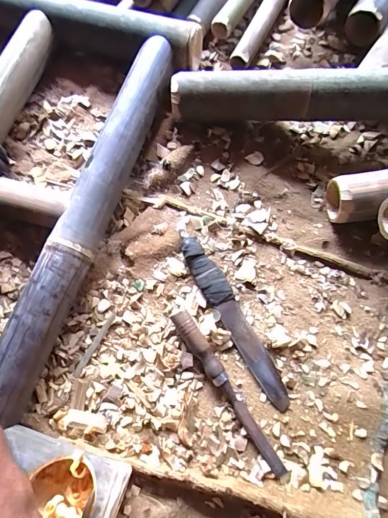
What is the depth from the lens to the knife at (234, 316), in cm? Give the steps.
Opposite edges: (182, 233), (287, 410)
Physical size across the line of sight ~ 28.1 cm
Apparent size = sqrt((287 - 182)**2 + (410 - 233)**2) = 206 px
Focal length ~ 350 px
Depth = focal length * physical size / apparent size = 350 * 28.1 / 206 = 47.7 cm
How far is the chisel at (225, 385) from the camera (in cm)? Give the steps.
Opposite edges: (175, 313), (284, 475)
Physical size across the line of sight ~ 25.1 cm
Apparent size = sqrt((284 - 175)**2 + (475 - 313)**2) = 195 px
Depth = focal length * physical size / apparent size = 350 * 25.1 / 195 = 45.1 cm
